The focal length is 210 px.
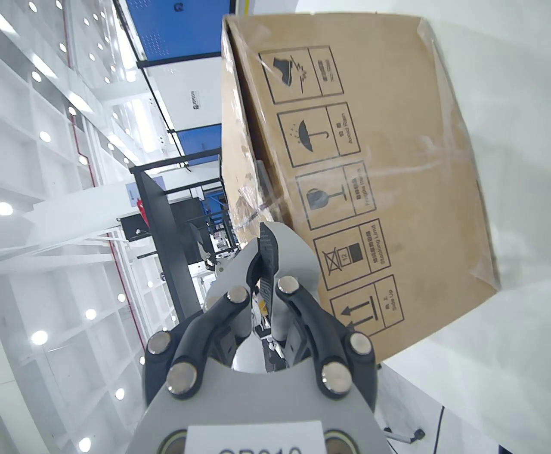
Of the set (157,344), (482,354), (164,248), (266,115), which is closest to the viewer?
(157,344)

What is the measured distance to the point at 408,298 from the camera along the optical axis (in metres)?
0.133

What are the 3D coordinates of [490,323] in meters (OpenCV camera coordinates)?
(0.202, 0.086, 0.172)

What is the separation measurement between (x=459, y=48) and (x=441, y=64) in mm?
18

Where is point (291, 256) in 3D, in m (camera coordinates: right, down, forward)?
(0.010, 0.013, 0.093)

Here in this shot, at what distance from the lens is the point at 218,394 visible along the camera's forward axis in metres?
0.054

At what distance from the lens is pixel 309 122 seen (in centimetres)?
12.3

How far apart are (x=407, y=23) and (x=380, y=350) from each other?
244mm

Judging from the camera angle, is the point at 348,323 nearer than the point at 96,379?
Yes

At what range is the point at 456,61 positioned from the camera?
13.7cm

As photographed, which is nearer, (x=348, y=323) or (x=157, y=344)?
(x=157, y=344)

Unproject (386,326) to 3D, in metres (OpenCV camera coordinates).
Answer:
(0.075, 0.063, 0.129)

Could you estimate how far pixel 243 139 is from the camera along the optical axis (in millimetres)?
132

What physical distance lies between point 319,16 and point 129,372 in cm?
544.5

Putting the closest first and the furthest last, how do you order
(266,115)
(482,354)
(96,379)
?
(266,115) < (482,354) < (96,379)

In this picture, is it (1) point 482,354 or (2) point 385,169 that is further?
(1) point 482,354

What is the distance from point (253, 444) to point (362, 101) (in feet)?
0.559

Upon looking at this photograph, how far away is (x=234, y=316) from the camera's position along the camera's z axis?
0.077 metres

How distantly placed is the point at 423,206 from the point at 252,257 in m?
0.124

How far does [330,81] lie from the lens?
12.7 cm

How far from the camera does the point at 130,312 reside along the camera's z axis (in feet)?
14.816

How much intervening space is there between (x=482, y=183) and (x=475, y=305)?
94mm

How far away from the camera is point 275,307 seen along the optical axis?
0.275 ft
